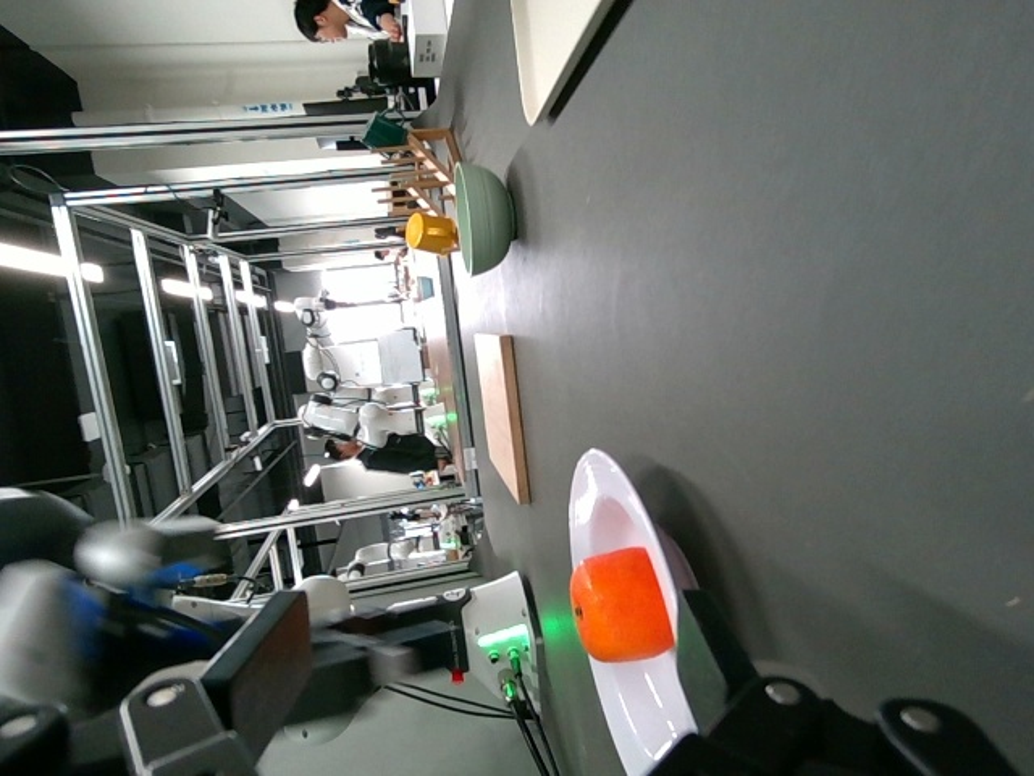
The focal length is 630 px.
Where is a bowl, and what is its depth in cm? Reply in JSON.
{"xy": [487, 219], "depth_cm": 69.1}
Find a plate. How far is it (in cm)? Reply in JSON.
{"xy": [640, 694], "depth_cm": 41.9}
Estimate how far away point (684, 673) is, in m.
0.141
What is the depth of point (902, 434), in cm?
18.5
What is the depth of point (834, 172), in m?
0.199
